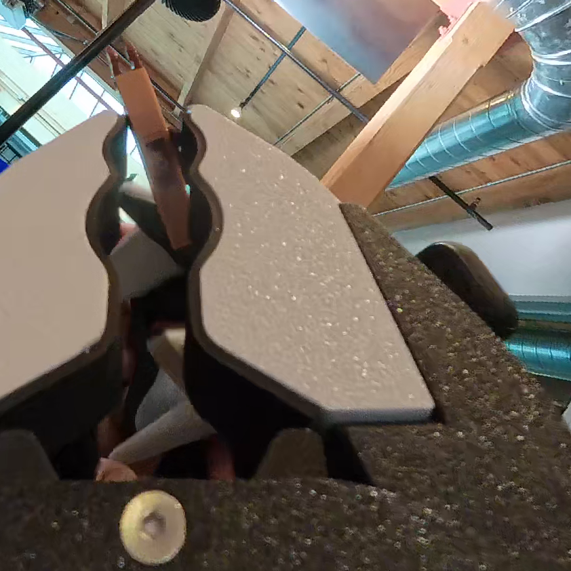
The surface at (486, 292) lies at roughly 252 mm from the camera.
The vector from the surface at (378, 63) to the surface at (486, 292) has a length of 2408 mm.
The depth of the surface at (237, 2) is 4009 mm.
The surface at (540, 193) and the surface at (94, 207) are 4147 mm apart.
The actual distance between the surface at (192, 336) and the surface at (237, 2) is close to 4547 mm.
Measured from the camera, the closer of the surface at (262, 370) and the surface at (378, 63) is the surface at (262, 370).
Relative to the camera, the surface at (540, 193) sits at a depth of 3873 mm.
The estimated depth of the surface at (192, 336) from the camera is 75 mm.
